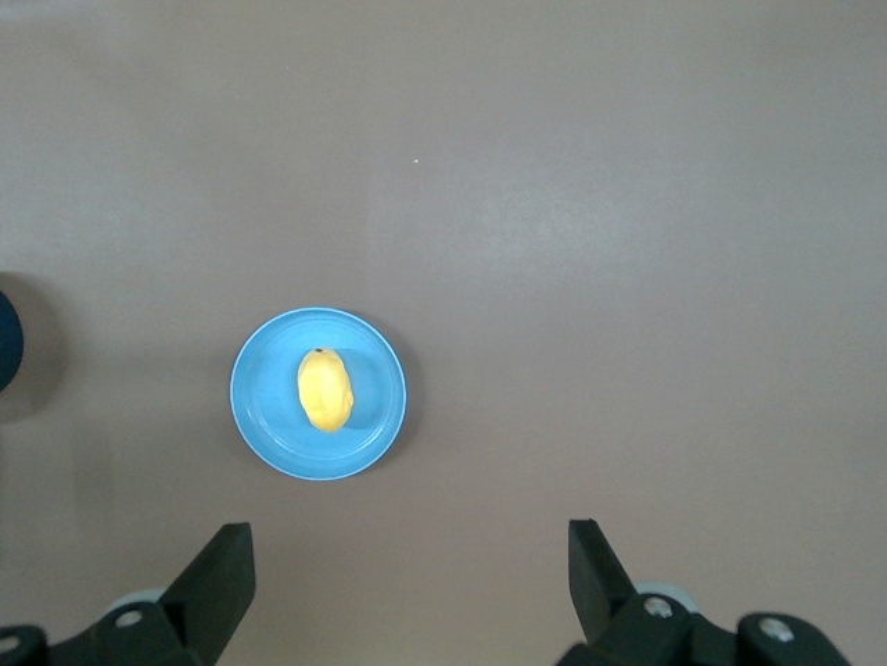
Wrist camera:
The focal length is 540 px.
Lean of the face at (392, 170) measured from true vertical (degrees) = 90
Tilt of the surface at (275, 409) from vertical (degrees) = 86
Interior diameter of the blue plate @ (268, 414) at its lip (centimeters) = 18.5
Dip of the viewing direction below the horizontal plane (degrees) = 84
